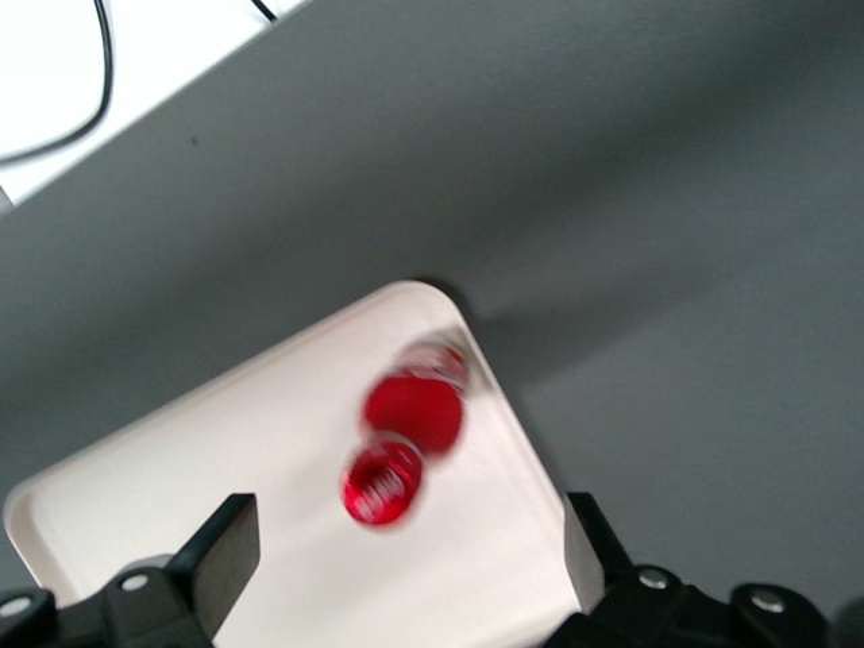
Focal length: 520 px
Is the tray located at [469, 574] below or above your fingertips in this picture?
Below.
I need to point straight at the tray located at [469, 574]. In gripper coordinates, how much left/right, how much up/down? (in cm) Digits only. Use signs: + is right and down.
(3.0, 14.7)
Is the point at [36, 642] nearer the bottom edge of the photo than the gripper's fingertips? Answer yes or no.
Yes.
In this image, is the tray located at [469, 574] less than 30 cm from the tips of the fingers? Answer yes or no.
Yes.
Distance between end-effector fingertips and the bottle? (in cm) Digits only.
7.3
